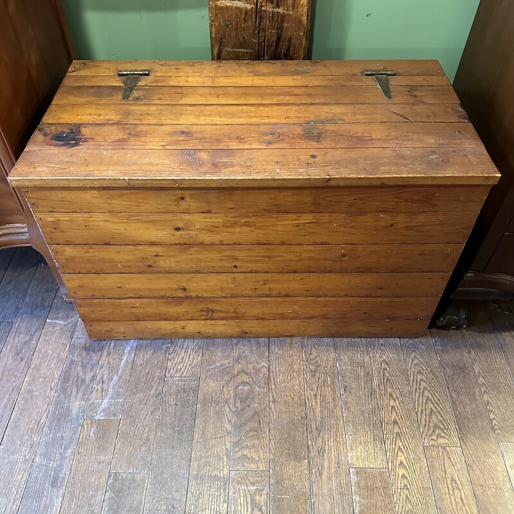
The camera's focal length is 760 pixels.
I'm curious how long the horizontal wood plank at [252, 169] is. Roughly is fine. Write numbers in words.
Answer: ninety-seven centimetres
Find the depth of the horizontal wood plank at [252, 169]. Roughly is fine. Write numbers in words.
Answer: one hundred fifty-two centimetres
